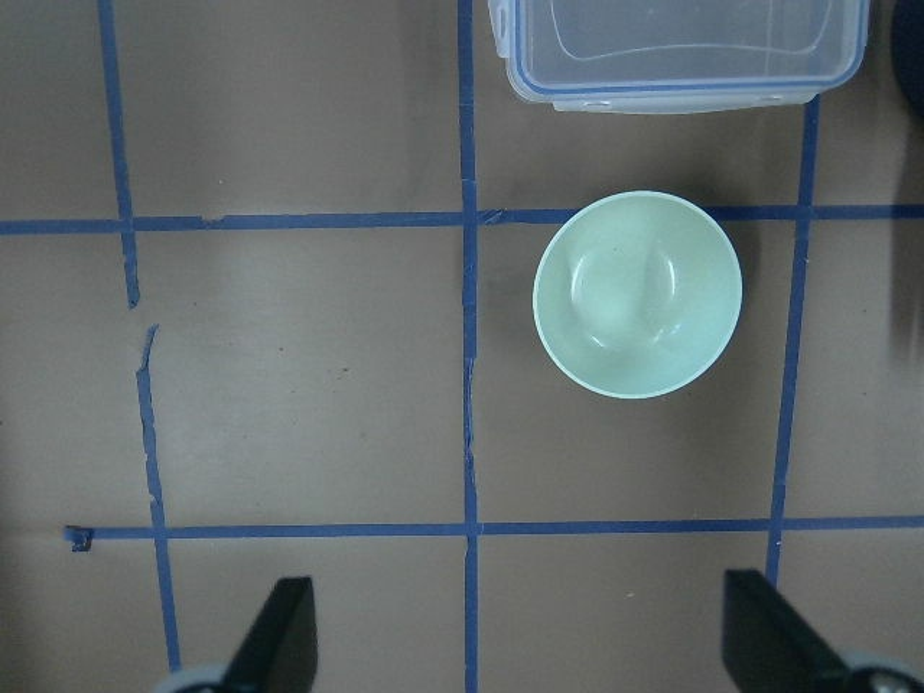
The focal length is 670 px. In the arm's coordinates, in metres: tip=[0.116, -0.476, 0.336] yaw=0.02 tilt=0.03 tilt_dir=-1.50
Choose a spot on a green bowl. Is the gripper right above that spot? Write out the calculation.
Green bowl: pixel (637, 289)
Where the gripper would land: (484, 364)
Gap right in the image ≈ 0.110 m
Gap up in the image ≈ 0.054 m
Image right, in the arm's axes = (cos(yaw), sin(yaw)) = (cos(0.02), sin(0.02)) = (1.000, 0.020)
Image up, in the arm's axes = (-sin(yaw), cos(yaw)) = (-0.020, 1.000)
Move = gap right · image right + gap up · image up = 0.110 · (1.000, 0.020) + 0.054 · (-0.020, 1.000) = (0.109, 0.056) m
Target = tip + move = (0.116, -0.476) + (0.109, 0.056) = (0.225, -0.420) m
Distance to move = √(0.109² + 0.056²) = 0.123 m
Lined up (within 0.02 m)? 0.123 ≥ 0.02, so no
